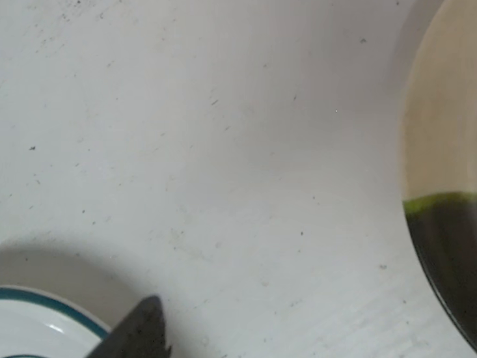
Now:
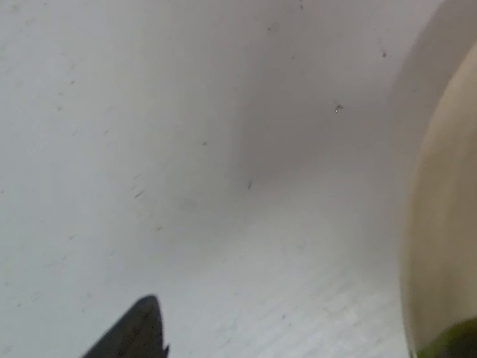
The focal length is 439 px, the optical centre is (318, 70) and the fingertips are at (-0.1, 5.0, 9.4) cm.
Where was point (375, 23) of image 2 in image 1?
out of view
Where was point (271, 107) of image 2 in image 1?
[314, 40]
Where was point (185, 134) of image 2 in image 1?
[251, 59]
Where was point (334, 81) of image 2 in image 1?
[360, 22]
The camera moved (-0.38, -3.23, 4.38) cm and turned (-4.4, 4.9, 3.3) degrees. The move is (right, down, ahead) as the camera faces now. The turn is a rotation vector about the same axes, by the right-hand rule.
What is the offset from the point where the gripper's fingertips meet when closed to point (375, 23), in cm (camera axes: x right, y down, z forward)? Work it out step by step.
Match in image 1: out of view, so can't triangulate
Estimated depth ≈ 11.3 cm
Right of the camera = (x − centre x) × depth / focal length = (375 − 318) × 11.3 / 439 = 1.5 cm
Down from the camera = (y − centre y) × depth / focal length = (23 − 70) × 11.3 / 439 = -1.2 cm
From the fingertips = (right, down, depth) − fingertips = (1.5, -1.2, 11.3) − (-0.1, 5.0, 9.4) = (1.6, -6.2, 1.9) cm
Between the fingers? no
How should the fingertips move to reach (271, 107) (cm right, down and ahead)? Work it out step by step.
Match in image 1: (314, 40)
Lens distortion: small
With the camera's turn undone = (314, 40) rotated by (4.4, -4.9, -3.3) degrees = (273, 7)
Disparity in y = 7 − 107 = -100 px
Pixels from centre = 7 − 70 = -63 px
Depth = (focal length × move down − pixels from centre × move ahead) / disparity = (439 × (-3.23) − (-63) × 4.38) / (-100) = (-1417.97 − (-275.94)) / (-100) = -1142.03 / (-100) = 11.4 cm
Right of the camera = (x − centre x) × depth / focal length = (271 − 318) × 11.4 / 439 = -1.2 cm
Down from the camera = (y − centre y) × depth / focal length = (107 − 70) × 11.4 / 439 = 1.0 cm
From the fingertips = (right, down, depth) − fingertips = (-1.2, 1.0, 11.4) − (-0.1, 5.0, 9.4) = (-1.1, -4.0, 2.0) cm
Between the fingers? no
